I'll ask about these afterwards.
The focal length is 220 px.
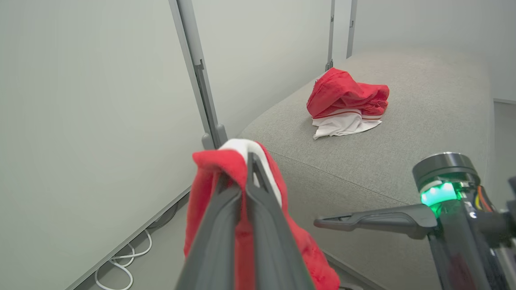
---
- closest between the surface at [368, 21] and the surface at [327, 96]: the surface at [327, 96]
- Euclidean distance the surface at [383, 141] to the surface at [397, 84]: 30.7cm
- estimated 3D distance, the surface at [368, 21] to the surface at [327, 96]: 116.2cm
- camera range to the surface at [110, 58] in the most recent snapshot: 50.5cm
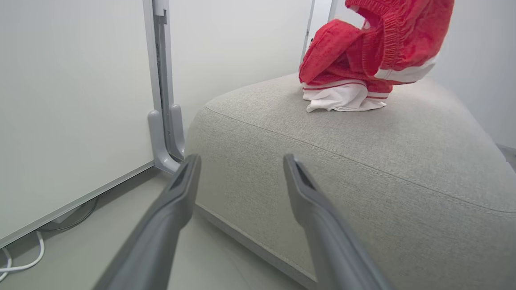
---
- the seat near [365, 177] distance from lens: 28.0cm
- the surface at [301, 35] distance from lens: 136.2cm
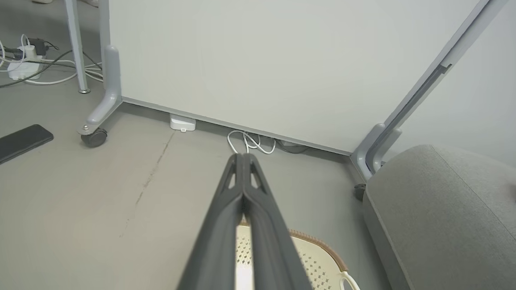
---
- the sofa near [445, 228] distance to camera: 44.2cm
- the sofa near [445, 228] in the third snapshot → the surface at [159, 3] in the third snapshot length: 84.3cm
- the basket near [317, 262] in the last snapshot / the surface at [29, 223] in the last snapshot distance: 61.5cm
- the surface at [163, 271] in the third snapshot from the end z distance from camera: 64.4cm
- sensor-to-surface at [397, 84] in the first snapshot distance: 65.5cm
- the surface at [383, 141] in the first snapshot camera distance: 45.5cm
